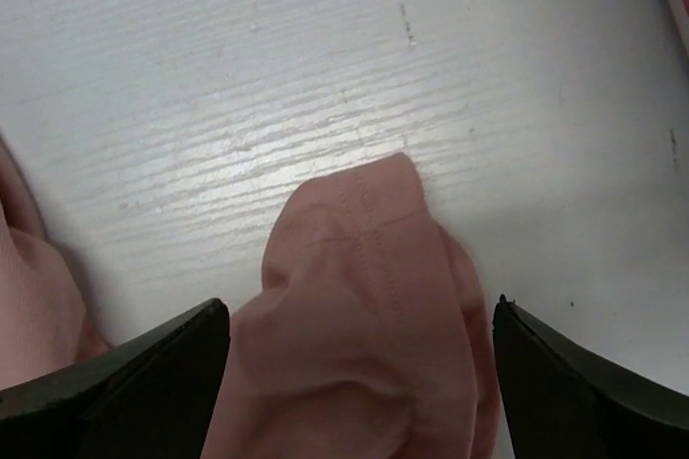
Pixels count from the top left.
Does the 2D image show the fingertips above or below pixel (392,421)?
above
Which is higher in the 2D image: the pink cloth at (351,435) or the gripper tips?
the gripper tips
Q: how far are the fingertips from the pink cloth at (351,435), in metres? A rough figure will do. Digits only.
0.05
